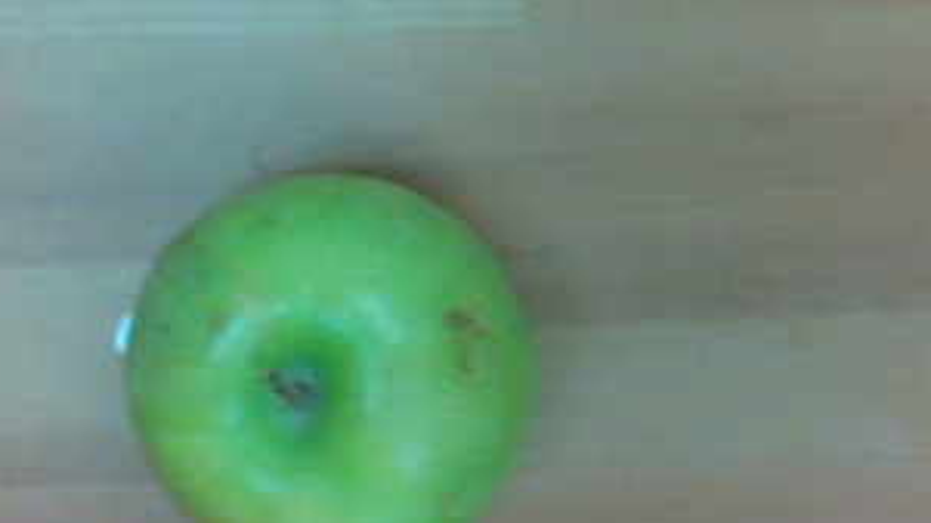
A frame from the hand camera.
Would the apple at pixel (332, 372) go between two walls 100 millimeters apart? yep
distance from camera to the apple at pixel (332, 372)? 304 millimeters
